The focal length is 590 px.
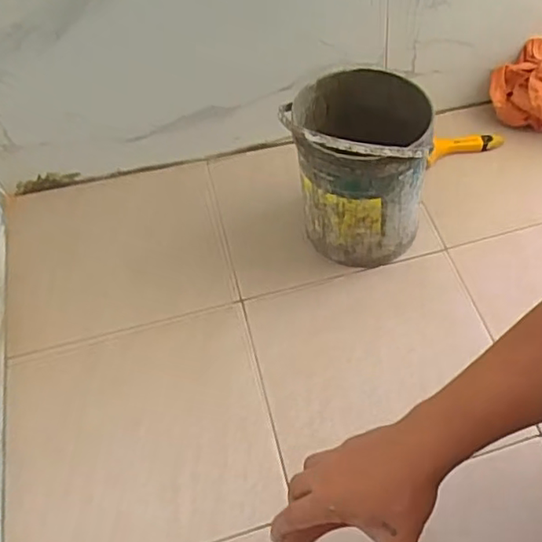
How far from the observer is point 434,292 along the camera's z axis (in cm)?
78.8

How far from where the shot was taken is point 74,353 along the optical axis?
0.788 meters

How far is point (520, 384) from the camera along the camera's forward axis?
37.6 cm

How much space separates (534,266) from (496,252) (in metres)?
0.058

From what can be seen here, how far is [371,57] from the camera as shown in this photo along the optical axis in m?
0.924

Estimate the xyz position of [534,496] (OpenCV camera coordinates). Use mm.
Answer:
(299, 255, 612)

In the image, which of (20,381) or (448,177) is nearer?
(20,381)

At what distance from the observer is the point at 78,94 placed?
2.872 feet

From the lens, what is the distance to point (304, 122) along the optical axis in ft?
2.598

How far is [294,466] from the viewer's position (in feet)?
2.172

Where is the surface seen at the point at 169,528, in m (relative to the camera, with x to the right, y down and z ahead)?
(-0.102, 0.275, 0.642)

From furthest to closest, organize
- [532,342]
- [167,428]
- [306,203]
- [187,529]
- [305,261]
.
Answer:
[305,261] > [306,203] > [167,428] > [187,529] > [532,342]

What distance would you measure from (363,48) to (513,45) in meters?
0.268

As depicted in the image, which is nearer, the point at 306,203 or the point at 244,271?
the point at 306,203

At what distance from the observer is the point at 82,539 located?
0.651 m

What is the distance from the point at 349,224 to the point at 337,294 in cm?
9.8

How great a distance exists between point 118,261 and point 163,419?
1.141ft

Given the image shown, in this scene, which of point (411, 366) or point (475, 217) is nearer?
point (411, 366)

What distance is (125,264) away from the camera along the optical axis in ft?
3.246

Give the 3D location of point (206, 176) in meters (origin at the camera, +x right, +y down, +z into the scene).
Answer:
(-0.092, -0.148, 0.981)

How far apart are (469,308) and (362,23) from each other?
44.6 centimetres

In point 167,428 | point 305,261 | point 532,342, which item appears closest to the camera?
point 532,342

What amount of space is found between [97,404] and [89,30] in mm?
463
